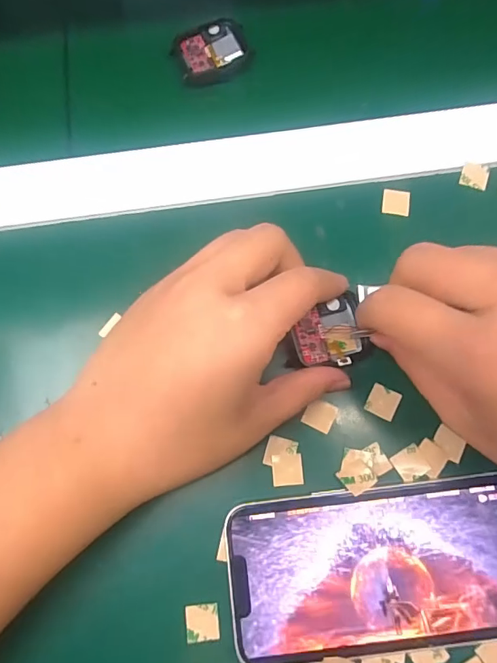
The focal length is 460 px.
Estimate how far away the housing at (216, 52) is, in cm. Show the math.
Endpoints: (180, 67), (244, 37)
Real size ≈ 4.5 cm
Apparent size = sqrt((244 - 180)^2 + (67 - 37)^2) = 71 px
Depth = focal length * real size / apparent size = 460 * 4.5 / 71 = 29.2 cm
